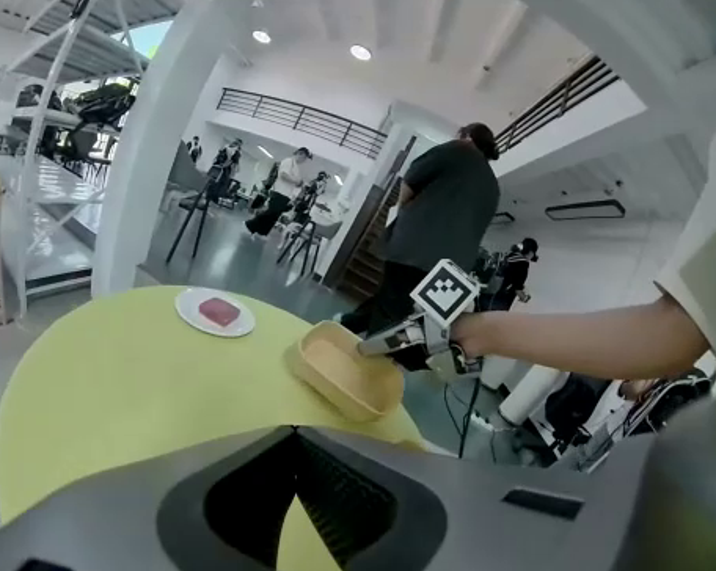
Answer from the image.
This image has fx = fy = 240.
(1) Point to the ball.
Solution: not in view
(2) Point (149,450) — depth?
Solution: 128 mm
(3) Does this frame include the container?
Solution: yes
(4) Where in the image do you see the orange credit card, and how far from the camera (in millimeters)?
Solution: not in this picture
